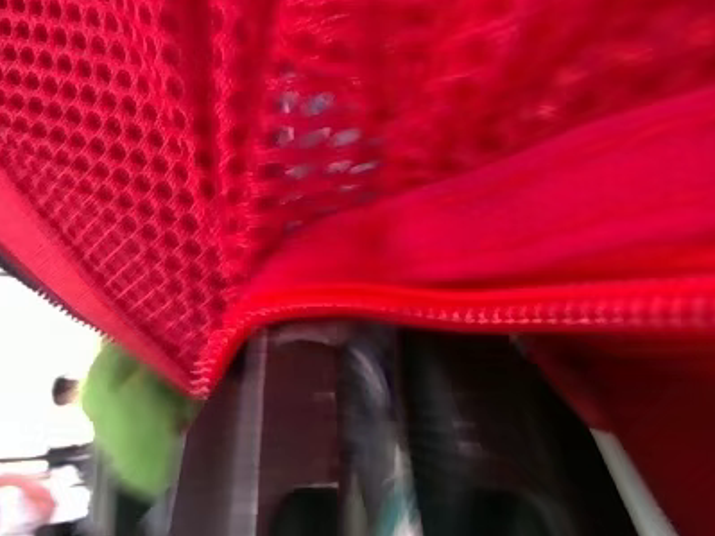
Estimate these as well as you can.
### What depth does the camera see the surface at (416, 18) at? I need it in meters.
0.071

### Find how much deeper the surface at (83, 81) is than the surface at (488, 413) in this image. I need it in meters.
0.030

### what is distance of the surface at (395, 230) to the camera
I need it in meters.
0.076

